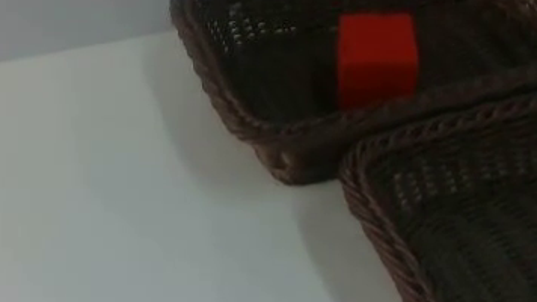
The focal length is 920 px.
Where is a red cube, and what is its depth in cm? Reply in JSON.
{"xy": [377, 41], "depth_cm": 61.1}
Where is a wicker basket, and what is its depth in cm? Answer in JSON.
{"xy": [515, 9], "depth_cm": 70.5}
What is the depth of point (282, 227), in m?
0.602
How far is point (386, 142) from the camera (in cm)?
55.7
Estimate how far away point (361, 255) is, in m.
0.581
